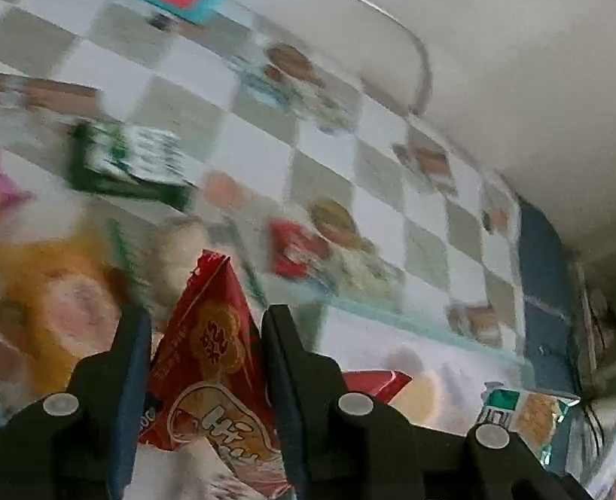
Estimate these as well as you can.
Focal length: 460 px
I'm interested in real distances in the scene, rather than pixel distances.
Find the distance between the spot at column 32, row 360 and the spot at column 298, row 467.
0.193 metres

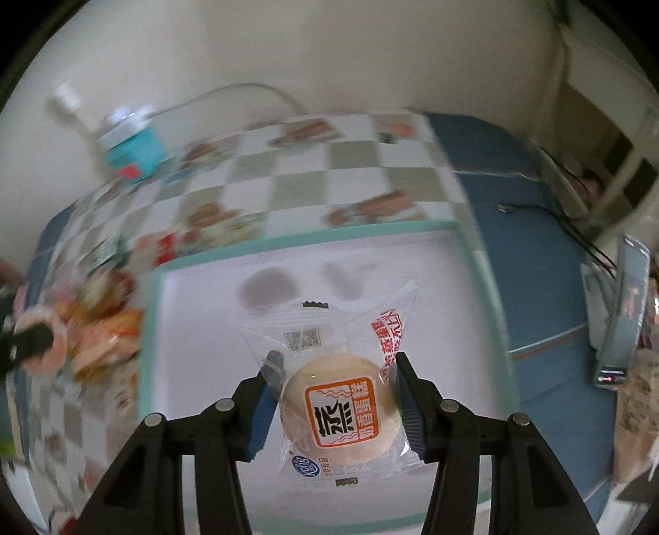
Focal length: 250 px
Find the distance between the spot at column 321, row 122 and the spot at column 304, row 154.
0.080 metres

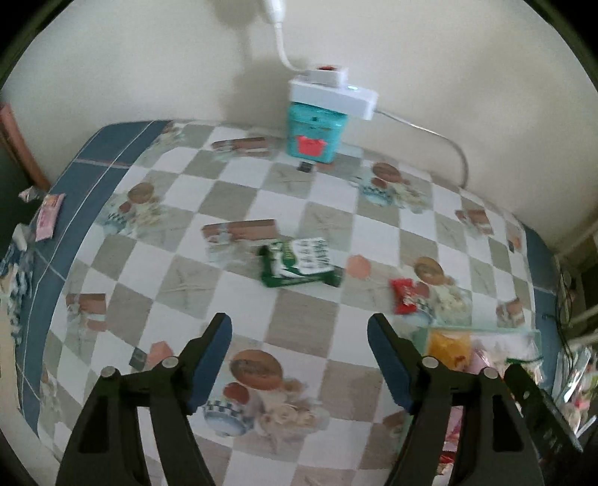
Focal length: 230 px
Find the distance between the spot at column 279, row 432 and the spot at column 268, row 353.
0.084 metres

